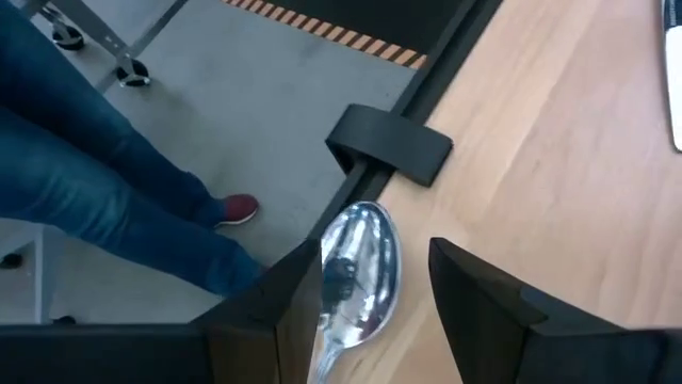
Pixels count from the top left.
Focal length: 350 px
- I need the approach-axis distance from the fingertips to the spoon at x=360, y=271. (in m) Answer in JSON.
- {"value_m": 0.012}
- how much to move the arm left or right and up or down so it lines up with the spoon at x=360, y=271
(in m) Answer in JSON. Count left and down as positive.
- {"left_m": 0.004, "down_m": 0.015}
